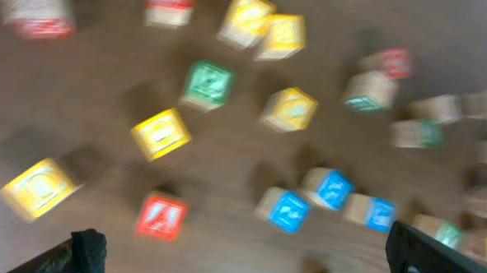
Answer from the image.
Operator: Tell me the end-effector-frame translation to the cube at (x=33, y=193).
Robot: 144 millimetres to the left, then 39 millimetres down, then 83 millimetres forward
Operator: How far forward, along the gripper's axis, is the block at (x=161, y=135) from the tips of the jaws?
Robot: 125 millimetres
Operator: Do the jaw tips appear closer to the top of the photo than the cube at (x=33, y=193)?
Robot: No
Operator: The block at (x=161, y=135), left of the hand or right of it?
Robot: Left
